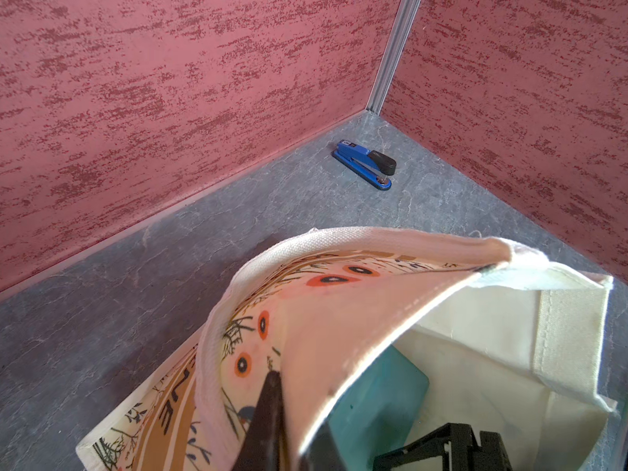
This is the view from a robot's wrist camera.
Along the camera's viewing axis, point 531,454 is 23.1 centimeters out.
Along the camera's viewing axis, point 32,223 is 34.8 centimeters out.
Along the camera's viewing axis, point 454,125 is 72.7 centimeters out.
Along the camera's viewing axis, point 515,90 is 61.3 centimeters out.
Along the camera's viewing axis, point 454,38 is 63.8 centimeters out.
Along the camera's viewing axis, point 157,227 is 46.6 centimeters out.
